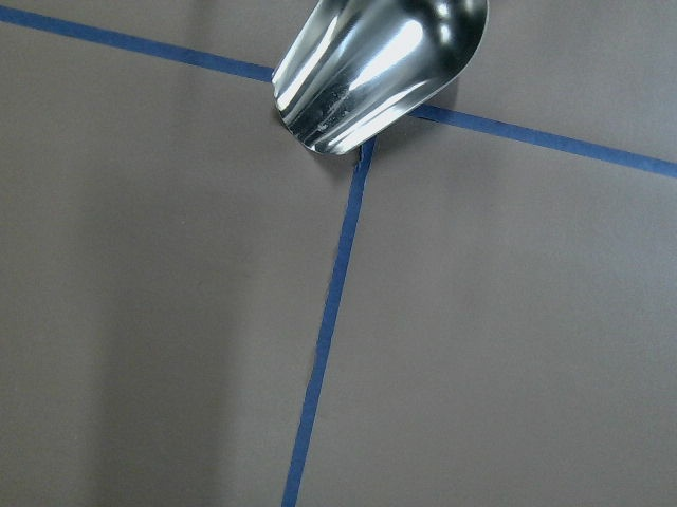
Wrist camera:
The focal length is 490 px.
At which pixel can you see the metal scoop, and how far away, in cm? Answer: (x=370, y=69), 31 cm
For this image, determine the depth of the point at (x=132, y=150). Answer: Around 33 cm
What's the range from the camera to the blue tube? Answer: This image doesn't seem to have a blue tube in it.
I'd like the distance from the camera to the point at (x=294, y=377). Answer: Around 35 cm
